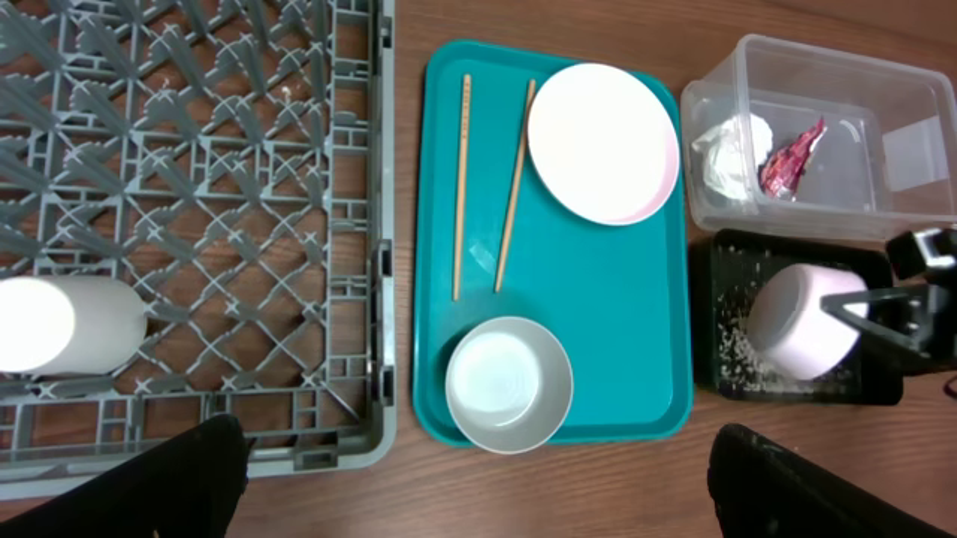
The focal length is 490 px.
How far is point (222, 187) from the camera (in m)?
0.427
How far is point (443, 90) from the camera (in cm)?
51.0
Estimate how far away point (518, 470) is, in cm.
47.4
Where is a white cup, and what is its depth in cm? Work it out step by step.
Position in the image: (68, 328)
Endpoints: (74, 275), (74, 374)
Span in the image = 374 - 275 = 99 px
Physical span ≈ 6.5 cm
Distance from the camera = focal length × physical span / span in the image = 490 × 6.5 / 99 = 32.2 cm
